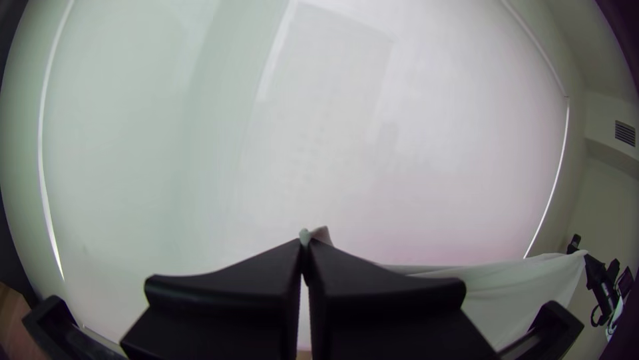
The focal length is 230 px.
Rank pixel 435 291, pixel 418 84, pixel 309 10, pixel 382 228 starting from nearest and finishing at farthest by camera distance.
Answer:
1. pixel 435 291
2. pixel 309 10
3. pixel 418 84
4. pixel 382 228

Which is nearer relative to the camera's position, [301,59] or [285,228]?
[301,59]

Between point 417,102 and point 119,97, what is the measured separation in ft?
1.94

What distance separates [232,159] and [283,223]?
14.7 cm

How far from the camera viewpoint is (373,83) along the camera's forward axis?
365mm

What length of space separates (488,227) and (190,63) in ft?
2.56

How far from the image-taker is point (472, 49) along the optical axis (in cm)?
35.0

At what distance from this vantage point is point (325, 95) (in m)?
0.37

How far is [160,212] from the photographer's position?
40.3 cm

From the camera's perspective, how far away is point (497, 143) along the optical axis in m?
0.41

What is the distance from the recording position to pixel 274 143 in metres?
0.39

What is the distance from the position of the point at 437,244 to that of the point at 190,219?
0.54 metres

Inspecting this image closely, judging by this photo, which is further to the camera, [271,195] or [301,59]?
[271,195]

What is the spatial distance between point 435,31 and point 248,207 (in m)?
0.52

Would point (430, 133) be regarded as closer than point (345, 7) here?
No

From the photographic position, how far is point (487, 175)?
425mm

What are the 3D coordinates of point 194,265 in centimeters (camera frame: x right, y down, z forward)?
(-23.8, 17.8, 43.5)

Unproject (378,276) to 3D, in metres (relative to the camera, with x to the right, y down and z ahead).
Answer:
(0.018, 0.023, 0.052)

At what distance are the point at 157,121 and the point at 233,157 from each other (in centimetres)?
17.1

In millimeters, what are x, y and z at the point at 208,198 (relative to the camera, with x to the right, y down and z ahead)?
(-180, 29, 402)

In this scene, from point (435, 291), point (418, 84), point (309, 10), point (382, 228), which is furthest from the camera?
point (382, 228)

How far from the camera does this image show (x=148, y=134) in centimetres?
36.0

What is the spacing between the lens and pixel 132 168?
37.2 centimetres
